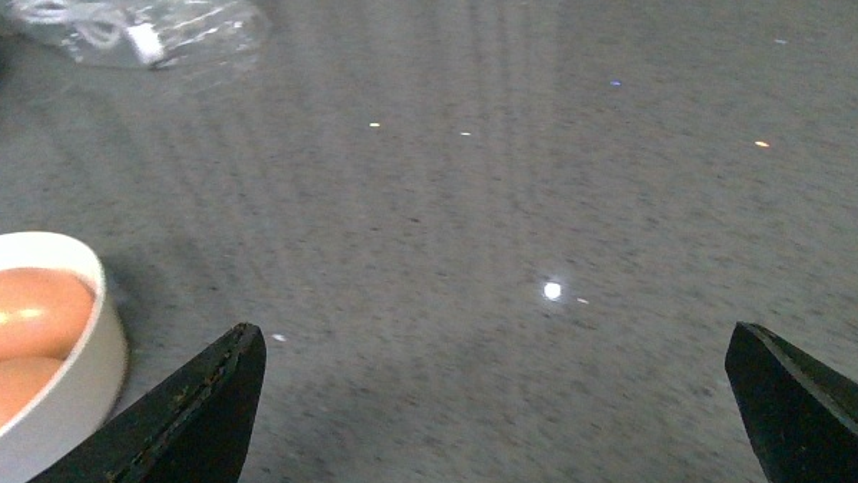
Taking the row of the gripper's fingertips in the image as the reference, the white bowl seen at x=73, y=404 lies below it.
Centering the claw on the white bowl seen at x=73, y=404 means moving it 13.8 cm left and 9.0 cm down.
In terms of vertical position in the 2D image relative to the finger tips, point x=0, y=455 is further down.
